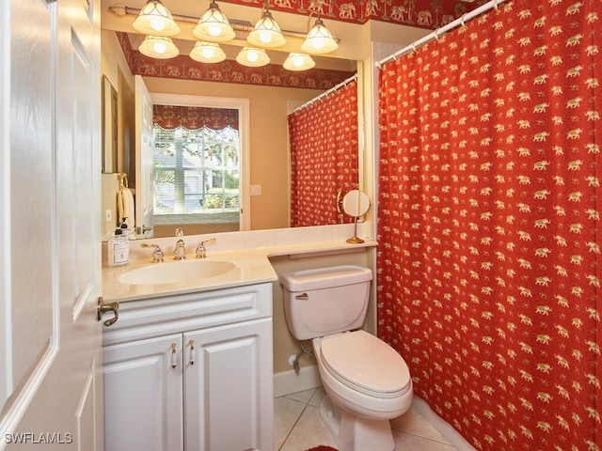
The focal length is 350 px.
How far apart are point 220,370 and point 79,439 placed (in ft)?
2.17

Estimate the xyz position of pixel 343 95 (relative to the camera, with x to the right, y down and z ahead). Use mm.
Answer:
(265, -807, 2137)

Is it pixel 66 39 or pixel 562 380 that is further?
pixel 562 380

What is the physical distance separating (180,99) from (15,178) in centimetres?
153

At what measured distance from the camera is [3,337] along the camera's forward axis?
37 centimetres

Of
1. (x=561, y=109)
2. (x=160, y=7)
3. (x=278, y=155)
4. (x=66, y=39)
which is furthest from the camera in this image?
(x=278, y=155)

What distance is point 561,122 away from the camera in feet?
3.58

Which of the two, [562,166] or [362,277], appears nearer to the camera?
[562,166]

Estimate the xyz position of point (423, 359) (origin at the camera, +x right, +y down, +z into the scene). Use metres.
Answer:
(0.64, 0.70, 1.81)

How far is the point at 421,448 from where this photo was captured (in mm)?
1623

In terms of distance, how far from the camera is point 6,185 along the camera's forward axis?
0.37 m

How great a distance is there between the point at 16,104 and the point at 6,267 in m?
0.19

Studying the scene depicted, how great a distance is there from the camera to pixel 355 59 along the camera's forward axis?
82.0 inches

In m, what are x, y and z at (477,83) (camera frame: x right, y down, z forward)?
(0.71, -0.58, 1.40)

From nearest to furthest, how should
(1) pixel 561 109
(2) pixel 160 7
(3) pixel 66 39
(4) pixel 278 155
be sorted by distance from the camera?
(3) pixel 66 39, (1) pixel 561 109, (2) pixel 160 7, (4) pixel 278 155

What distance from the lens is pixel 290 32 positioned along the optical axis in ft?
6.30

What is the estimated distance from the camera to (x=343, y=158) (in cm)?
217

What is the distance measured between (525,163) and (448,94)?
526 mm

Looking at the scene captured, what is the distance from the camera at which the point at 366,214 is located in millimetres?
2174

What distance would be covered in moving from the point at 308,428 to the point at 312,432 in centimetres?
3

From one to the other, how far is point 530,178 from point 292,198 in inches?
47.4

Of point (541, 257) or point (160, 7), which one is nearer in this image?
point (541, 257)

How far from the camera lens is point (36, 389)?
46 cm
